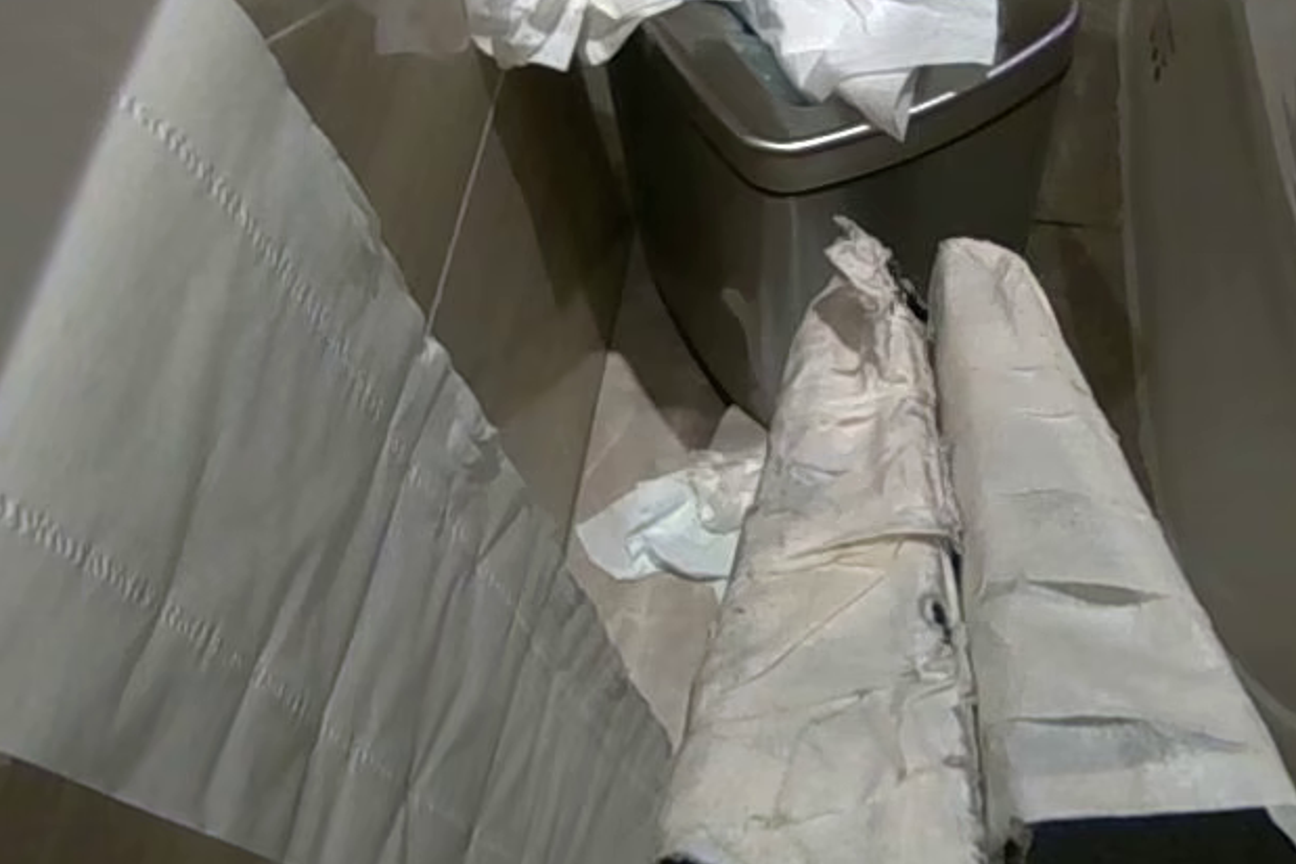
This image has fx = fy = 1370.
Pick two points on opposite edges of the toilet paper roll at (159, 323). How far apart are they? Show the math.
Actual size ≈ 10.1 cm
Edge pixels: (29, 765), (249, 21)
Size in pixels = √((249 - 29)² + (765 - 21)²) = 776 px
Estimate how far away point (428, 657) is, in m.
0.292
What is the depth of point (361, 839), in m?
0.273
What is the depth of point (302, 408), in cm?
21.9
